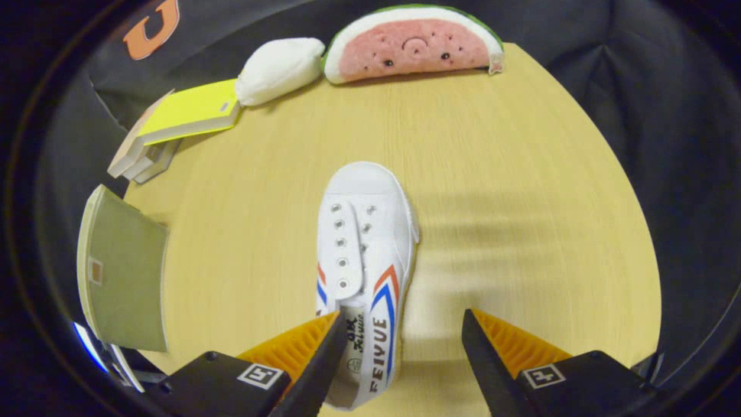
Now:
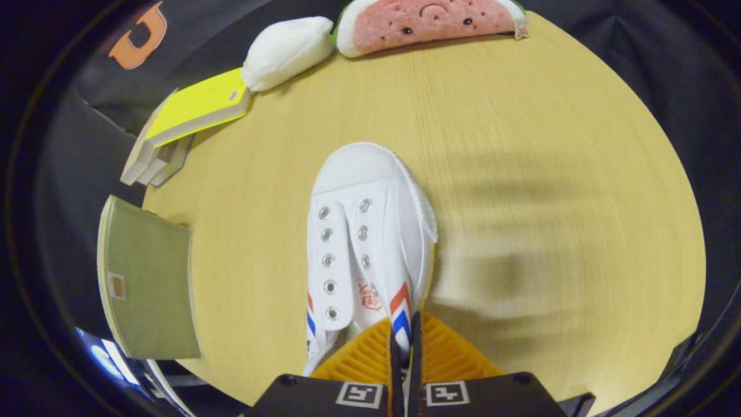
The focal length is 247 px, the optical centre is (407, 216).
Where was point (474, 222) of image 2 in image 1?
[423, 242]
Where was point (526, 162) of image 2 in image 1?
[476, 192]
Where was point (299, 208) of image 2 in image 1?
[274, 219]
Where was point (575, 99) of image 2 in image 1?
[534, 134]
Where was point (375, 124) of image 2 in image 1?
[348, 150]
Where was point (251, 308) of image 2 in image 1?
[220, 309]
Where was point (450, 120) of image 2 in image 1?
[413, 151]
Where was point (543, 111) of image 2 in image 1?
[500, 145]
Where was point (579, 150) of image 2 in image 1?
[528, 181]
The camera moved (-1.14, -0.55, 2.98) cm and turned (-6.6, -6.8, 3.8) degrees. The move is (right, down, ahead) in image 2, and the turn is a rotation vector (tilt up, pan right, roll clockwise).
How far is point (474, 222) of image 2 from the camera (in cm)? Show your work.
In image 1: (423, 242)
Lens distortion: small
Corrected for the turn = (423, 242) rotated by (6.6, 6.8, -3.8) degrees = (453, 212)
Disparity in x = 453 - 474 = -21 px
Pixels from centre = 453 - 407 = 46 px
Depth = (focal length * move right - pixels from centre * move ahead) / disparity = (247 * (-1.14) - 46 * 2.98) / (-21) = (-281.58 - 137.08) / (-21) = -418.66 / (-21) = 19.9 cm
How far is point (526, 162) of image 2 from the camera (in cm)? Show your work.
In image 1: (476, 192)
Lens distortion: too large to triangulate
Depth by eye ~ 19.5 cm
